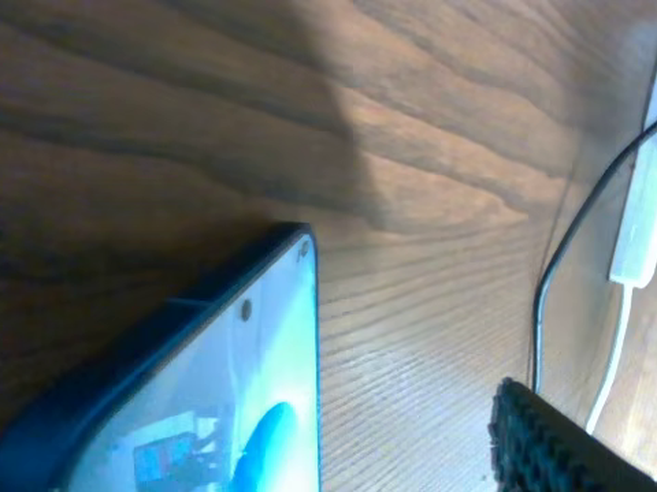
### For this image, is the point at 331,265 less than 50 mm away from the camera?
no

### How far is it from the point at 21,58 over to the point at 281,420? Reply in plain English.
About 73 mm.

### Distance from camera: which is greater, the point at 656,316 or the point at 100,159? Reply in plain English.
The point at 656,316 is further away.

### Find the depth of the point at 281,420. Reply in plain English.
The camera is 88 mm from the point at 281,420.

